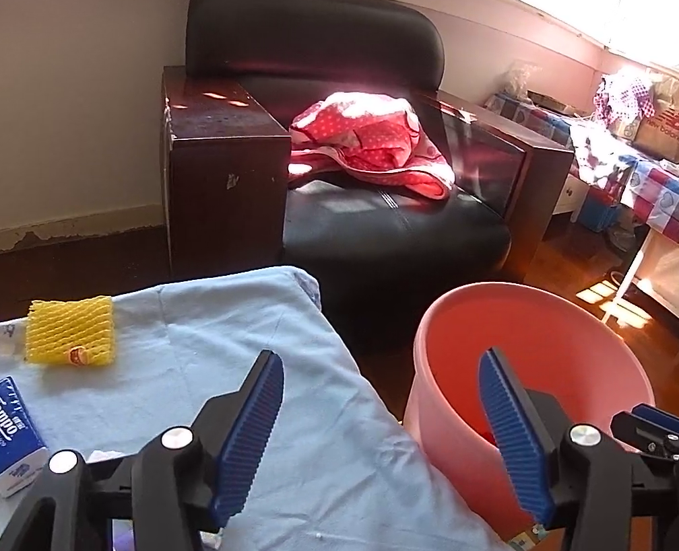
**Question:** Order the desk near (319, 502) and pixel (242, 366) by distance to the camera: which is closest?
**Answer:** The desk near (319, 502), I think.

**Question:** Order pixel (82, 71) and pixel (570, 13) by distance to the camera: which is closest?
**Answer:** Pixel (82, 71), I think.

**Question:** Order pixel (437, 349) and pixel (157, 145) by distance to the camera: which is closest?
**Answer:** Pixel (437, 349), I think.

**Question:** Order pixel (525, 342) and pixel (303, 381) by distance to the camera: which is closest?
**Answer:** Pixel (303, 381), I think.

